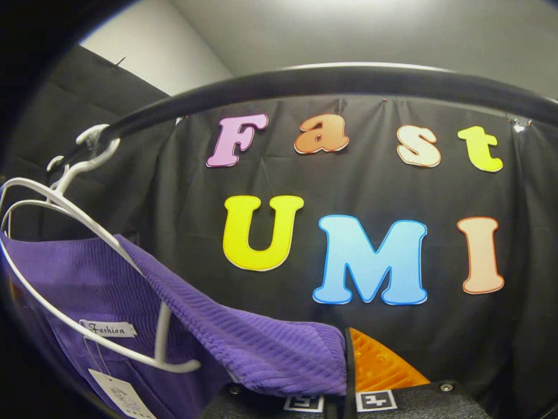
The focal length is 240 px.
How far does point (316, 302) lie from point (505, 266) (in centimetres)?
68.1

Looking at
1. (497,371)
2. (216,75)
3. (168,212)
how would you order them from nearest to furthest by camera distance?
(497,371) → (168,212) → (216,75)

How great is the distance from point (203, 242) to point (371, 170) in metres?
0.758

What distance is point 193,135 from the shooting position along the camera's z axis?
126.5cm

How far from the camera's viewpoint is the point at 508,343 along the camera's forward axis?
350 millimetres

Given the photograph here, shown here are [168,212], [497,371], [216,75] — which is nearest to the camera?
[497,371]

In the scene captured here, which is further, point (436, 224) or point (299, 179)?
point (299, 179)

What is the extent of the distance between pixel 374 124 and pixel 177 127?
1221 mm

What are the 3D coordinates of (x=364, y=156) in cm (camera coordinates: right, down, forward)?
(31.6, -23.5, 82.0)

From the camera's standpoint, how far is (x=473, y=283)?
498 millimetres

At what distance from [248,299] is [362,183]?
626 millimetres

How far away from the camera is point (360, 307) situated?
609mm

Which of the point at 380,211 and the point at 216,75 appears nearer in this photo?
the point at 380,211

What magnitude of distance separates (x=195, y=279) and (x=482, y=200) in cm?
118.9

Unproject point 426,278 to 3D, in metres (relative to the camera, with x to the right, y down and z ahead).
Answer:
(0.437, 0.239, 0.568)

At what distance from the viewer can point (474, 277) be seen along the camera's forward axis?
1.653ft

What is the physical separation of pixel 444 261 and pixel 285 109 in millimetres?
1066

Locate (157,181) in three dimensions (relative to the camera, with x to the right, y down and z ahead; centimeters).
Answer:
(-73.4, -19.0, 122.2)

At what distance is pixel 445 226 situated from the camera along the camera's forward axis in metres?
0.603

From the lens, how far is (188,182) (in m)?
1.137

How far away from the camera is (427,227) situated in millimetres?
625

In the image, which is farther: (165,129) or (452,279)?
(165,129)

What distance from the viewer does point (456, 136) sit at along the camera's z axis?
714 mm
